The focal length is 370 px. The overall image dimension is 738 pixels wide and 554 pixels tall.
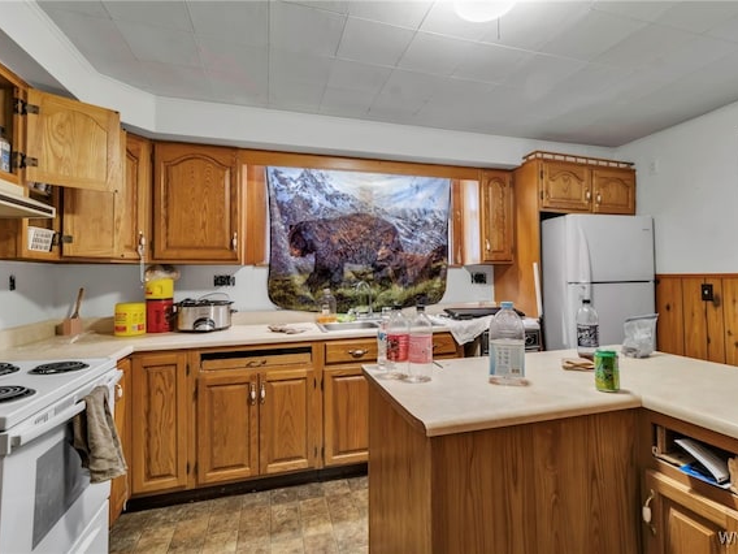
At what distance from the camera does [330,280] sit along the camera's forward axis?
119 inches

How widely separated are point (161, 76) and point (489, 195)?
2508 mm

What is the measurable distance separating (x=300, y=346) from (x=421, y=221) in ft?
5.11

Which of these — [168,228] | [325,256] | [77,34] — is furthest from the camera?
[325,256]

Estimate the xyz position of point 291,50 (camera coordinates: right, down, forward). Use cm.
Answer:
(-40, -118, 196)

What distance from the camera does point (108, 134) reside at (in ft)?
6.56

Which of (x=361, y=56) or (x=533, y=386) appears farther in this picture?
(x=361, y=56)

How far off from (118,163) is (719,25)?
3.09 m

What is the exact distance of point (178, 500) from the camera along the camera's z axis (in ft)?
7.20

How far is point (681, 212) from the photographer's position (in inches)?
112

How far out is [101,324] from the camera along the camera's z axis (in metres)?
2.57

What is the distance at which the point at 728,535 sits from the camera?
0.88m

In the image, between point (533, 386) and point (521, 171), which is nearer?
point (533, 386)

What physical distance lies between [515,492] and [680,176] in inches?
121

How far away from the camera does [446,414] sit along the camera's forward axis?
964mm

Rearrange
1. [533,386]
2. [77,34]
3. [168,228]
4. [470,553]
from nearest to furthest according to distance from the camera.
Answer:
[470,553] → [533,386] → [77,34] → [168,228]

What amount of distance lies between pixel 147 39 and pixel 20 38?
50 centimetres

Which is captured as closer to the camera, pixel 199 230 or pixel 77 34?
pixel 77 34

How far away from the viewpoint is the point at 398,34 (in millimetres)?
1841

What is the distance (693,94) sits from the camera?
2384 mm

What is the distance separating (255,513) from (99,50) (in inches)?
102

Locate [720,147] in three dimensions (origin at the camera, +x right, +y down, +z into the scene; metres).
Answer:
(2.50, -0.92, 2.57)

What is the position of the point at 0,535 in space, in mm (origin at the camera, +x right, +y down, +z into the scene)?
(-1033, 725, 1087)
